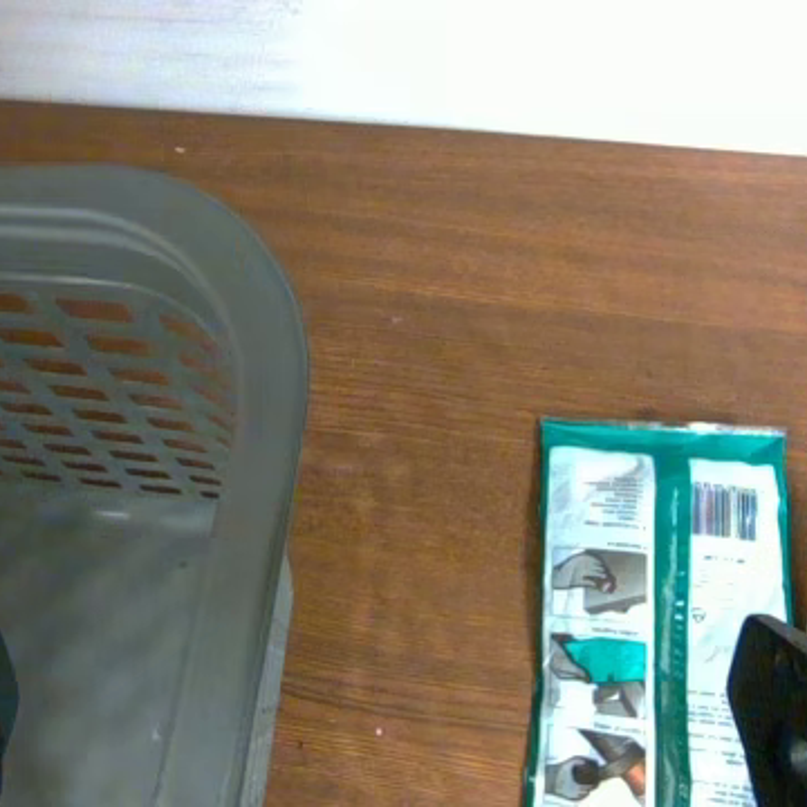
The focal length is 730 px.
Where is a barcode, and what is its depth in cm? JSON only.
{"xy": [725, 505], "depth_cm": 41.7}
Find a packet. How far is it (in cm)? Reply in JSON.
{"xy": [666, 494], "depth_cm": 42.4}
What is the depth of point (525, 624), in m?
0.421
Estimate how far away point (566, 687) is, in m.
0.395
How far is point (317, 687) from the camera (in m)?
0.415
